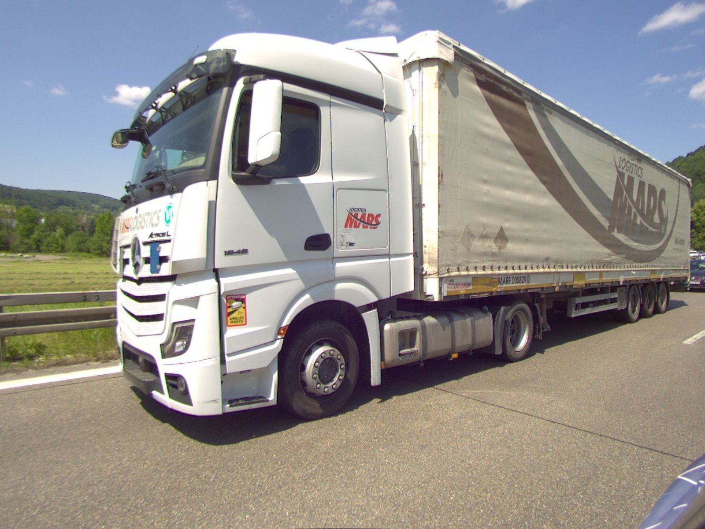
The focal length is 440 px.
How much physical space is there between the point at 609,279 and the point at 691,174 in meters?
7.73

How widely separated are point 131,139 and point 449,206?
150 inches

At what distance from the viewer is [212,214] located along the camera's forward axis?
3.52 meters

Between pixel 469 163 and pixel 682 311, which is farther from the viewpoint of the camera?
pixel 682 311

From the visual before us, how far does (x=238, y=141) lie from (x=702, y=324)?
36.6 ft

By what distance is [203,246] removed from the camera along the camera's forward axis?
11.5ft

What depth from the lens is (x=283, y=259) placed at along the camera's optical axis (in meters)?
3.87

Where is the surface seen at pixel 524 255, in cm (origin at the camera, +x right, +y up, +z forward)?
(255, 14, 658)

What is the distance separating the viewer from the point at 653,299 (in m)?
11.8

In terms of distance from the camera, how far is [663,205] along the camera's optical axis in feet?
38.9

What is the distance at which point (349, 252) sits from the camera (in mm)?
4346

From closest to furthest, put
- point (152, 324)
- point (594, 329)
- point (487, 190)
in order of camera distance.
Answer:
point (152, 324) → point (487, 190) → point (594, 329)

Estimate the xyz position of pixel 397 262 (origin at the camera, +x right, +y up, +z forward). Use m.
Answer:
(0.49, 0.03, 4.82)

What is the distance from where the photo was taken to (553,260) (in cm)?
730

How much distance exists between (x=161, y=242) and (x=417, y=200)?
2.76 meters

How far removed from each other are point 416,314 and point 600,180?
5941 millimetres

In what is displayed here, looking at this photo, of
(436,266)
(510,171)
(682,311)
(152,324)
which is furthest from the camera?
(682,311)

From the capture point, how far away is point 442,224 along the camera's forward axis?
5256 millimetres

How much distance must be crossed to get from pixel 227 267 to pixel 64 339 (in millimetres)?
5245

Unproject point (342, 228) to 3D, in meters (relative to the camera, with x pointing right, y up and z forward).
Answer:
(-0.10, 0.34, 4.30)

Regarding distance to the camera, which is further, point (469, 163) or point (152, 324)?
point (469, 163)

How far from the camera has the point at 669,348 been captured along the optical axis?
7.48m
